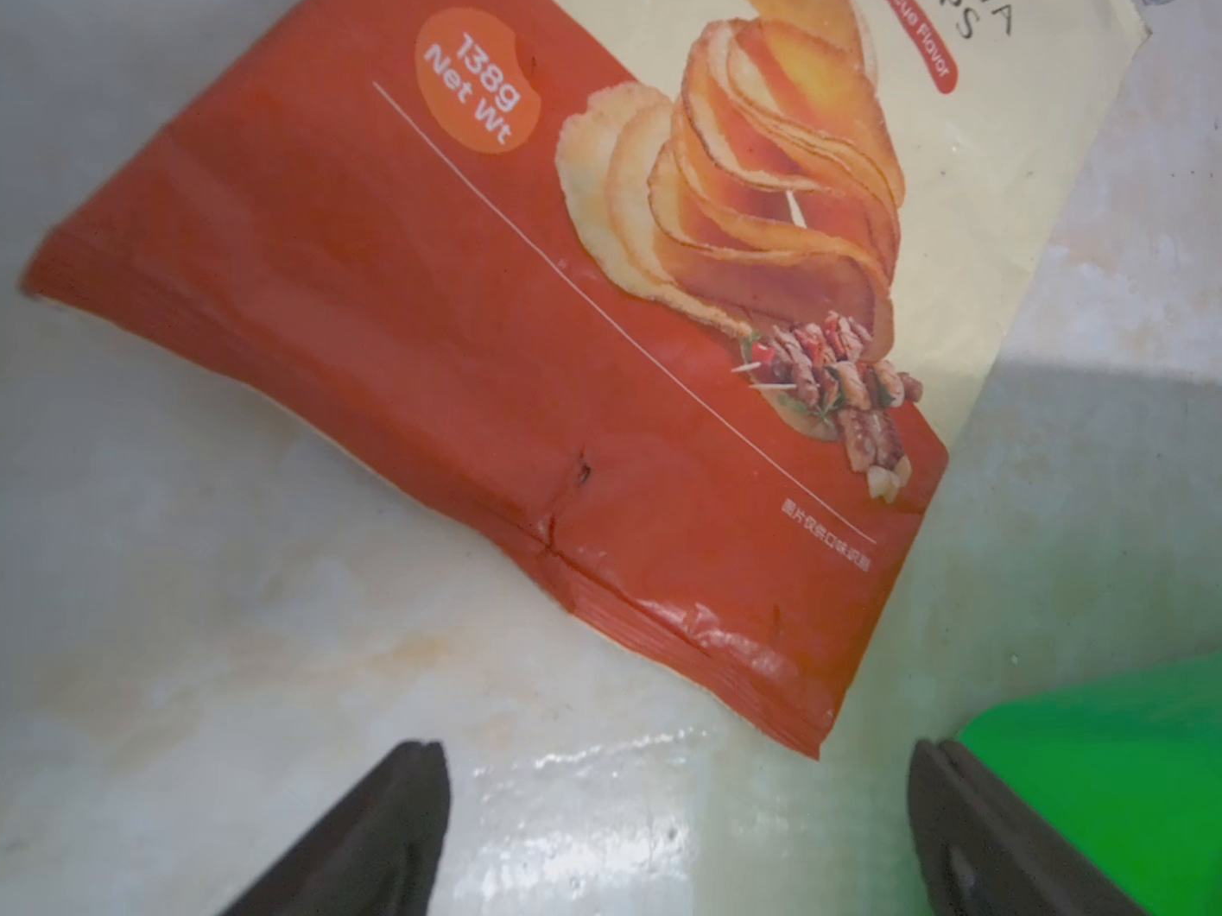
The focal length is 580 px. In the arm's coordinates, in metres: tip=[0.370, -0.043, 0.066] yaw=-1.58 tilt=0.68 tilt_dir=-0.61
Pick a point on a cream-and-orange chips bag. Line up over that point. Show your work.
Cream-and-orange chips bag: pixel (604, 212)
Going straight down, the gripper lands at: (577, 665)
Offset right in the picture ≈ 0.000 m
Offset up in the picture ≈ 0.098 m
Picture right, in the arm's axes = (cos(yaw), sin(yaw)) = (cos(-1.58), sin(-1.58)) = (-0.009, -1.000)
Picture up, in the arm's axes = (-sin(yaw), cos(yaw)) = (1.000, -0.009)
Move = offset right · picture right + offset up · picture up = 0.000 · (-0.009, -1.000) + 0.098 · (1.000, -0.009) = (0.098, -0.001) m
New position = tip + move = (0.370, -0.043) + (0.098, -0.001) = (0.468, -0.044) m
Length of the move = √(0.098² + (-0.001)²) = 0.098 m
Lined up before the move (within 0.02 m)? 0.098 ≥ 0.02, so no
